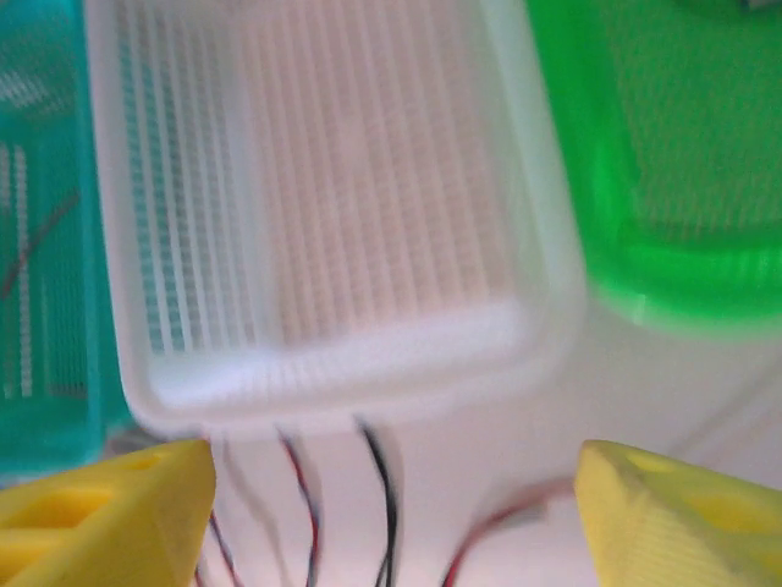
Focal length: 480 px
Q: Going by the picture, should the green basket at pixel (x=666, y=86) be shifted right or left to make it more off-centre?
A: Right.
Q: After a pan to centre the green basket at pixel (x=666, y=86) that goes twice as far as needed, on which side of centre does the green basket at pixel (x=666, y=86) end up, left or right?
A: Left.
